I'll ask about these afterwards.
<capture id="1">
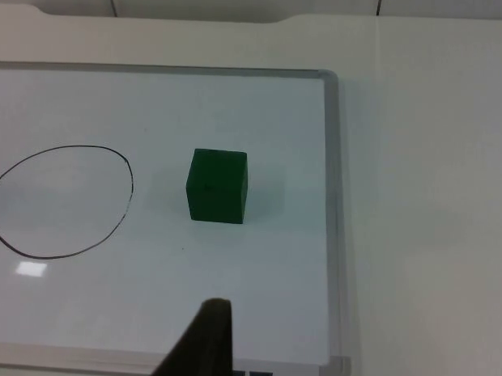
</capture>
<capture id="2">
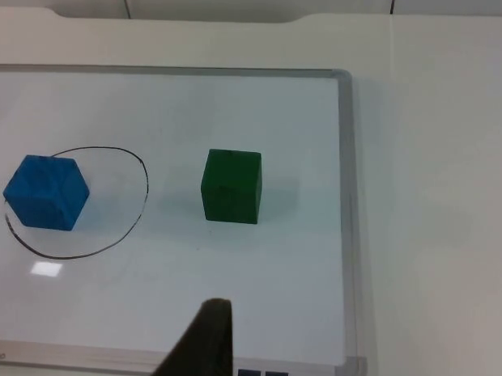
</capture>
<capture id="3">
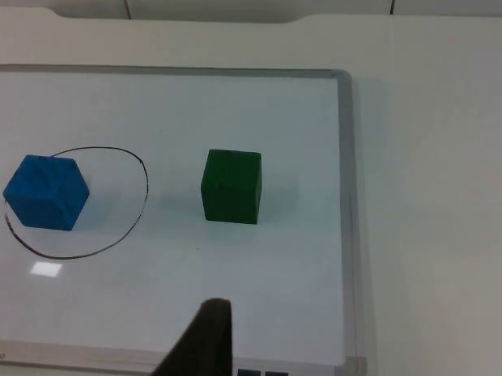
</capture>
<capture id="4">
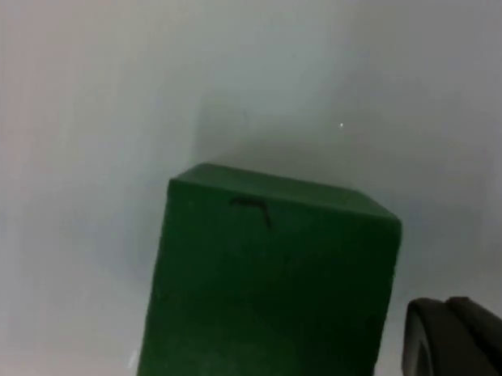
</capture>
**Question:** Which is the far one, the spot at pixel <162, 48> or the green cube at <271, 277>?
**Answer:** the spot at pixel <162, 48>

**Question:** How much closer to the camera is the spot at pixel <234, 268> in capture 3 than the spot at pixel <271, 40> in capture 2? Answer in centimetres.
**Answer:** 24.4 centimetres

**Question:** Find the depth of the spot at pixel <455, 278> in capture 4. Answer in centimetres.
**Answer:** 15.2 centimetres

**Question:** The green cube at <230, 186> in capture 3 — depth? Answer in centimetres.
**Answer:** 43.3 centimetres

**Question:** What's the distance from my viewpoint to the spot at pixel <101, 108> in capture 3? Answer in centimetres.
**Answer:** 59.7 centimetres

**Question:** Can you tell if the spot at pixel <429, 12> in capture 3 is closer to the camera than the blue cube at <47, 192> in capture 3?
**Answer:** no

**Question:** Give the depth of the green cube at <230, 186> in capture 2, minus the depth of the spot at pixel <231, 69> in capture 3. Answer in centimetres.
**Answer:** -20.2 centimetres

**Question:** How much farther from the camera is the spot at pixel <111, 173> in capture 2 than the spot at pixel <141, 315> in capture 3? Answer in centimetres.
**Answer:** 11.1 centimetres

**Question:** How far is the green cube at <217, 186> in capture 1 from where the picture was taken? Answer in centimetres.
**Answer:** 43.0 centimetres

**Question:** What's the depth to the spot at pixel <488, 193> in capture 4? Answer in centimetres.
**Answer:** 14.9 centimetres

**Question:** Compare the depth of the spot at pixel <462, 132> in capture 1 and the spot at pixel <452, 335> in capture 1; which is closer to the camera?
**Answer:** the spot at pixel <452, 335> in capture 1

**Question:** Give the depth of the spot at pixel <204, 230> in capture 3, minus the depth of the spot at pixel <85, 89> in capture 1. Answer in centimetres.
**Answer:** -14.5 centimetres

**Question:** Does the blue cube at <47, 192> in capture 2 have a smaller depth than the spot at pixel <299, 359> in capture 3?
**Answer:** no

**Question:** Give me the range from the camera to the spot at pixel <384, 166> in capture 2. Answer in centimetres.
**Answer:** 51.4 centimetres

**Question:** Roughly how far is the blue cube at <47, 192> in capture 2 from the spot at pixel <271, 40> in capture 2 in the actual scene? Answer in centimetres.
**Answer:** 37.9 centimetres

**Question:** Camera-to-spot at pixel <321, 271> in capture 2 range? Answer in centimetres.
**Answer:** 43.1 centimetres

